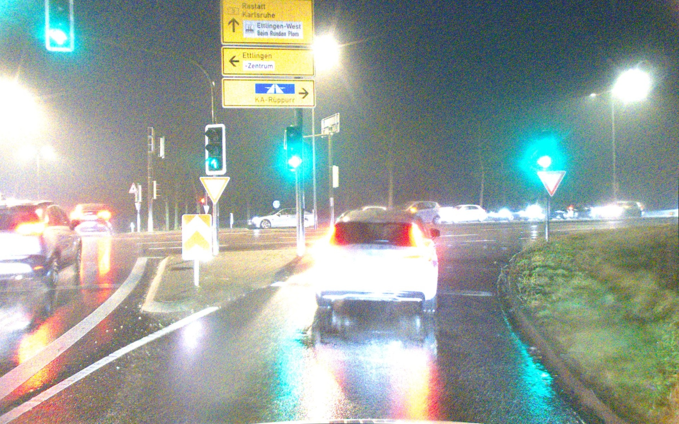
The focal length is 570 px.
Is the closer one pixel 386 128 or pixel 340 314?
pixel 340 314

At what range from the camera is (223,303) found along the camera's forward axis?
29.2ft

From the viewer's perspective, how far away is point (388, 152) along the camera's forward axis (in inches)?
2063

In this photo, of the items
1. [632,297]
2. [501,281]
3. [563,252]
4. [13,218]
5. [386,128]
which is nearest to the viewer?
[632,297]

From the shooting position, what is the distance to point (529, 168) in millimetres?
17781

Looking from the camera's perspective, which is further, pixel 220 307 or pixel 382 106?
pixel 382 106

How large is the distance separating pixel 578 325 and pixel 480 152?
52137 millimetres

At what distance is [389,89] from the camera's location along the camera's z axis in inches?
2075

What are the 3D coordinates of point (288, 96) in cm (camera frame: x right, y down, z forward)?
(-154, -288, 1541)

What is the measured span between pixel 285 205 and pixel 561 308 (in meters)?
44.6

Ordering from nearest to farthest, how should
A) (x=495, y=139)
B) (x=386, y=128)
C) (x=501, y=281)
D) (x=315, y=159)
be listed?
(x=501, y=281) → (x=315, y=159) → (x=386, y=128) → (x=495, y=139)

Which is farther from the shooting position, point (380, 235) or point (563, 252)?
point (563, 252)

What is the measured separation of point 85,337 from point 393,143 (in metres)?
46.9

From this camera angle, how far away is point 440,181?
66.6m

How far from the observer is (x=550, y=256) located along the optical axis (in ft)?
47.5

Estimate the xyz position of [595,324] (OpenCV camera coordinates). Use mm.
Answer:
(2976, 1307, 6777)

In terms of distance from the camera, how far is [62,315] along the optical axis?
26.6ft

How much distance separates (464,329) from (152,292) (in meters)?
5.64

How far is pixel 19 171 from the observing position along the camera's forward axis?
31.2ft

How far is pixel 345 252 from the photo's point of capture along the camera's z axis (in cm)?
771

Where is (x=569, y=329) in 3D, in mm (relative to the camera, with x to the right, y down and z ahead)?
(2552, 1307, 6498)

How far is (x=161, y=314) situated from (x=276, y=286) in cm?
320

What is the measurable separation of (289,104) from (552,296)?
9135mm
